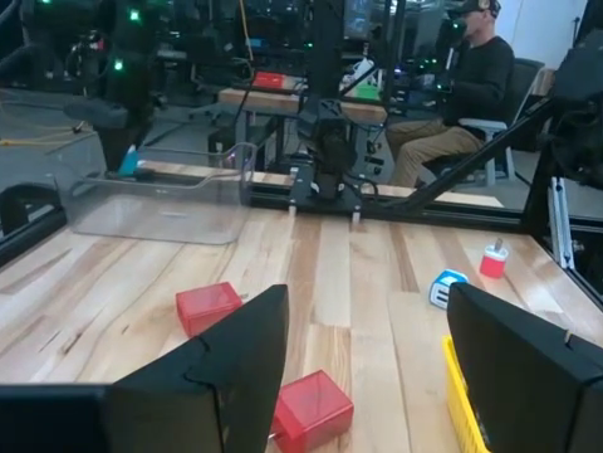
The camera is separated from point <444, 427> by 0.321 m.
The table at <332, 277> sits 0.522 m from the camera.
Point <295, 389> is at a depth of 0.317 m.
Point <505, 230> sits 0.689 m from the camera.
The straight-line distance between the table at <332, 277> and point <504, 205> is 0.490 m.
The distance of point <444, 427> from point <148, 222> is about 0.446 m.
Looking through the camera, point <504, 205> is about 0.809 m away.
